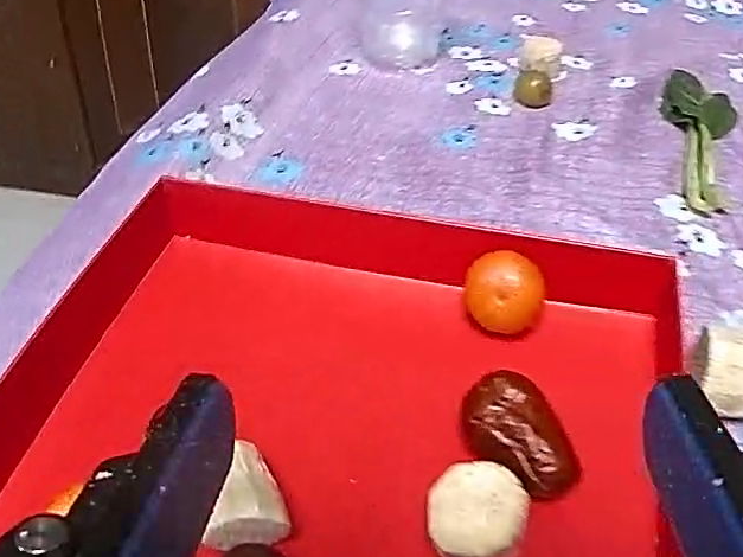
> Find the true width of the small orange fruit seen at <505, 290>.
Approximately 32 millimetres.
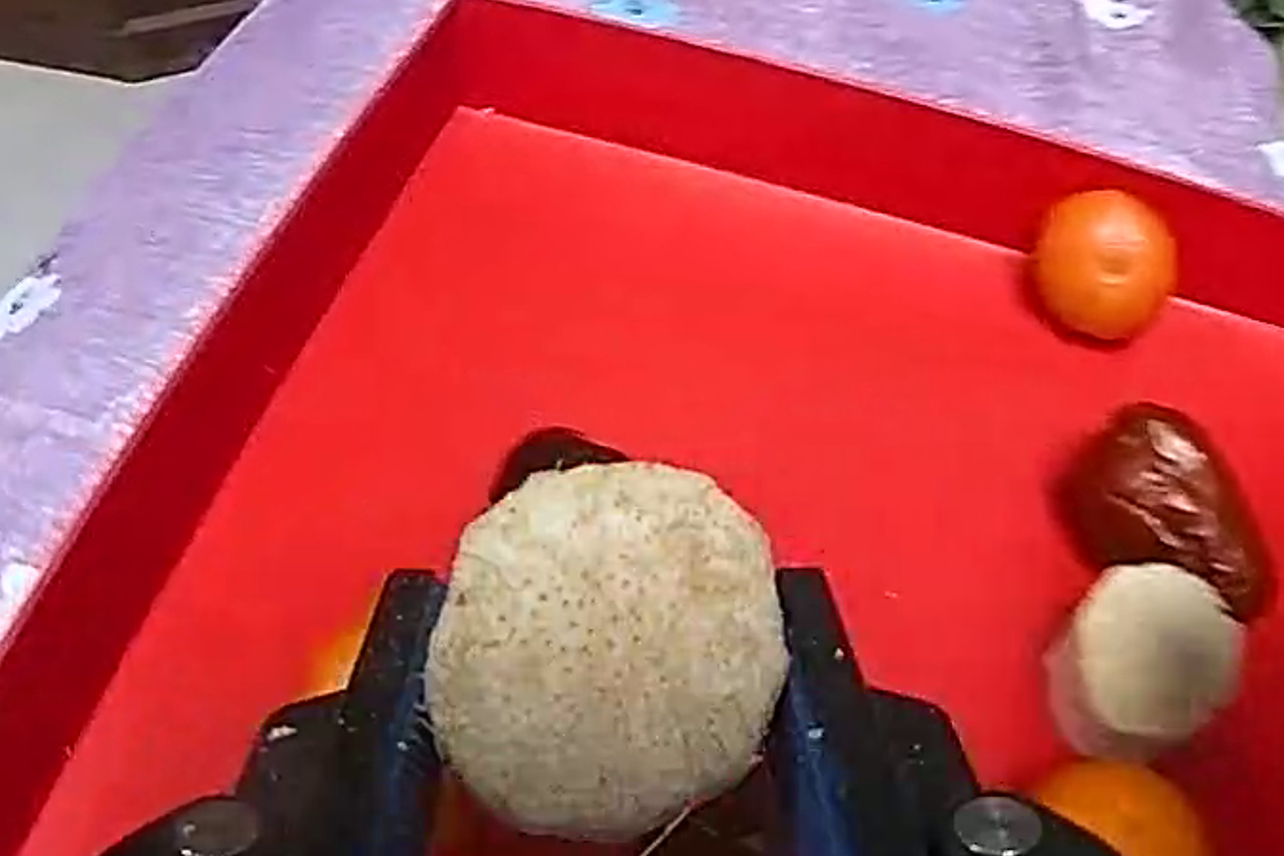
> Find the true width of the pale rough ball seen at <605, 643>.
Approximately 31 millimetres.
